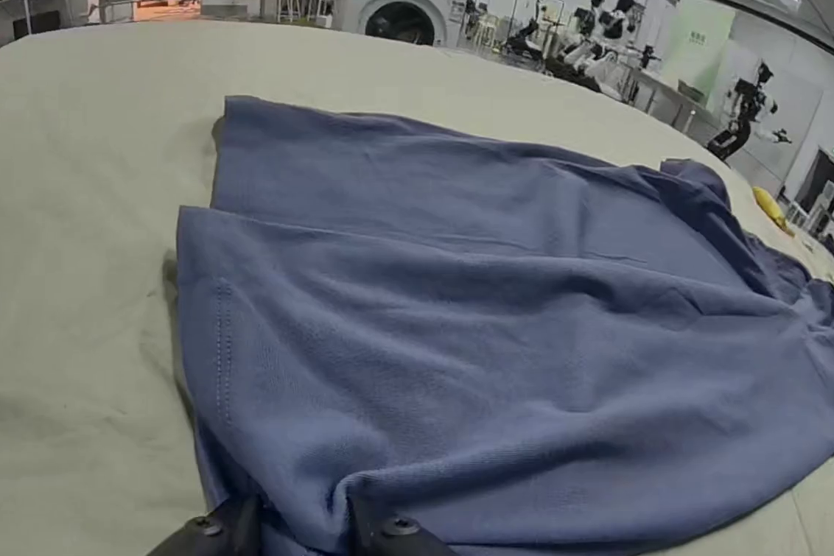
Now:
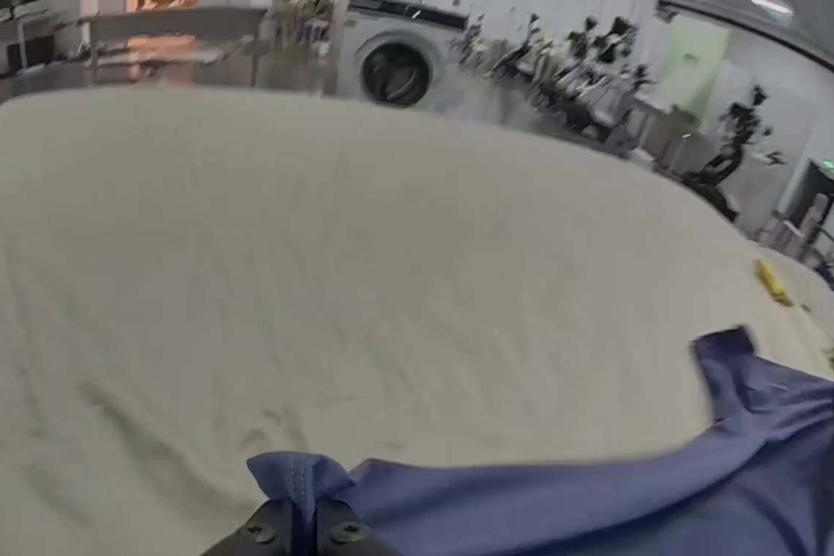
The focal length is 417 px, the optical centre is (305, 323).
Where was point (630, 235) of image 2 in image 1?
[622, 138]
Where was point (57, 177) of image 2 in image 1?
[75, 66]
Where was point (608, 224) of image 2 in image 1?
[600, 127]
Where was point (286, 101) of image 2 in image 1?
[290, 29]
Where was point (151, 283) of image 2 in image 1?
[161, 106]
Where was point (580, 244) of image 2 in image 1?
[570, 130]
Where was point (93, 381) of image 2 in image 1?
[100, 153]
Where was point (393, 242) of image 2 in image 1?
[386, 97]
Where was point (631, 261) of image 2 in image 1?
[622, 151]
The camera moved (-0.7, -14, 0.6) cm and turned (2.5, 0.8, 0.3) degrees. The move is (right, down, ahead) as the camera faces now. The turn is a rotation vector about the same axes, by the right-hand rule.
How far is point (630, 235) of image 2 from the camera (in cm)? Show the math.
Match in image 1: (622, 138)
Lens distortion: too large to triangulate
Depth ≈ 51.8 cm
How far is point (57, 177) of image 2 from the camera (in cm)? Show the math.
Match in image 1: (75, 66)
Lens distortion: too large to triangulate
Depth ≈ 43.5 cm
